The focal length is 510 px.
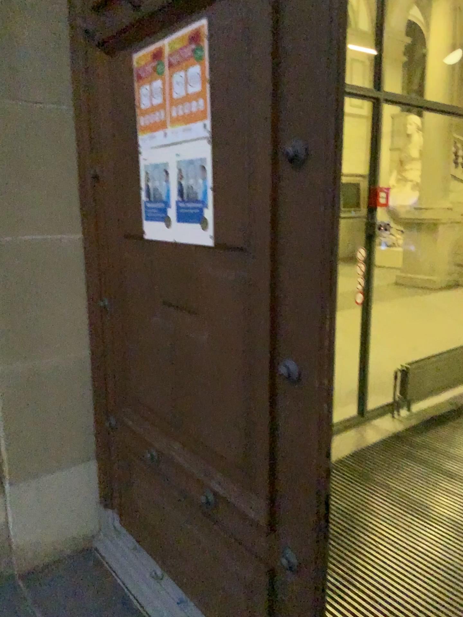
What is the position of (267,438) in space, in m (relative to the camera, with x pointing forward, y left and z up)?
(1.39, -0.10, -0.37)

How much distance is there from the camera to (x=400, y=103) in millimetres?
3615

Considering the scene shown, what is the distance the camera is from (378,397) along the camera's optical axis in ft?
14.4

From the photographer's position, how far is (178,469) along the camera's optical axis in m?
1.81

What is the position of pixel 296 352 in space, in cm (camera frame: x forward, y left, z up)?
(124, -16, -12)

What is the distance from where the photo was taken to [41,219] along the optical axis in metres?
2.06

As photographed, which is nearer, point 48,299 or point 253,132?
point 253,132

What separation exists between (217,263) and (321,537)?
0.78 meters

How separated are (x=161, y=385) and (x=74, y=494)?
886 mm

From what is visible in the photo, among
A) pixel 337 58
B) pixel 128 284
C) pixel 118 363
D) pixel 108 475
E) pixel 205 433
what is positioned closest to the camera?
pixel 337 58

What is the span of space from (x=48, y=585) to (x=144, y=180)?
1724 mm

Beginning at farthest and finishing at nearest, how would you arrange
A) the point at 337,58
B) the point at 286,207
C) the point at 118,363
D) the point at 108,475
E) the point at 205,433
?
1. the point at 108,475
2. the point at 118,363
3. the point at 205,433
4. the point at 286,207
5. the point at 337,58

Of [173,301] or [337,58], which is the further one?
[173,301]

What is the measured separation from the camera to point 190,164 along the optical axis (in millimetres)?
1521

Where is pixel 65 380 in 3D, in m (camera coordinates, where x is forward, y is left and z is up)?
(2.22, 0.72, -0.34)

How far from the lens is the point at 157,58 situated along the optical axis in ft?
5.22

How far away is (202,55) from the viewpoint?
1402 mm

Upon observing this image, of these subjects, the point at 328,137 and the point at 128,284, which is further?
the point at 128,284

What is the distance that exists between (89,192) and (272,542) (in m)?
1.49

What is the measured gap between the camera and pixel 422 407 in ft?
13.0

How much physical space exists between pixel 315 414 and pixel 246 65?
0.87 meters

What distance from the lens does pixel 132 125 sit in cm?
177

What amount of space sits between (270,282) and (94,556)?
1735mm
